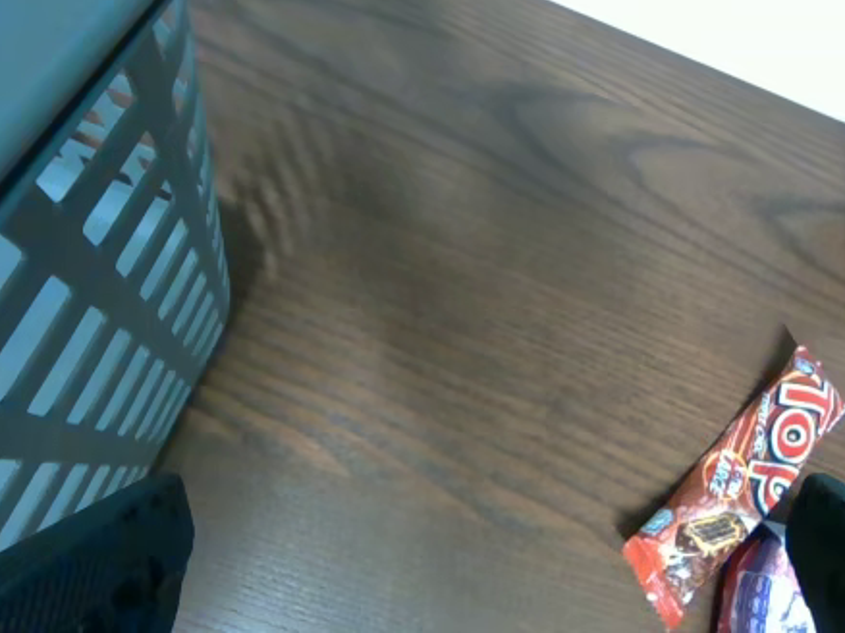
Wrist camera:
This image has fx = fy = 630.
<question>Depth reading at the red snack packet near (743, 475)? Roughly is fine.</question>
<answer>14 inches</answer>
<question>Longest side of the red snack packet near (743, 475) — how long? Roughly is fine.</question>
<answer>6 inches</answer>
